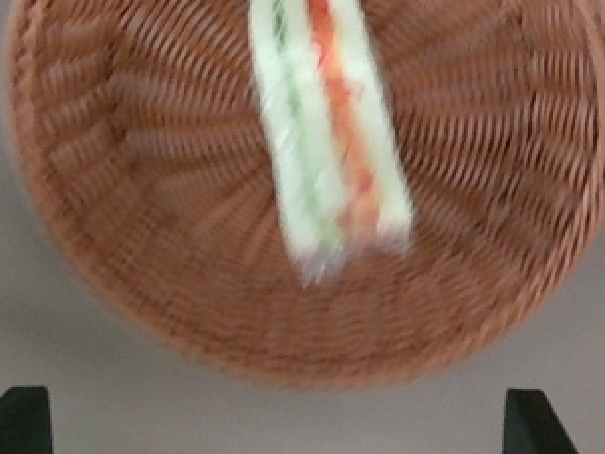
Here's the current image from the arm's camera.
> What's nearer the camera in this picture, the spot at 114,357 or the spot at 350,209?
The spot at 350,209.
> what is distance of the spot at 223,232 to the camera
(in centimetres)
43.4 centimeters.
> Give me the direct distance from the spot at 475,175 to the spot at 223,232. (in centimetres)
14.2 centimeters.
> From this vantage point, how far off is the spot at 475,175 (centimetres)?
40.1 centimeters.
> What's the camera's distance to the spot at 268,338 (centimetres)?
42.9 centimeters.
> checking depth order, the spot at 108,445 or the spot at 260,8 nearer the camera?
The spot at 260,8.
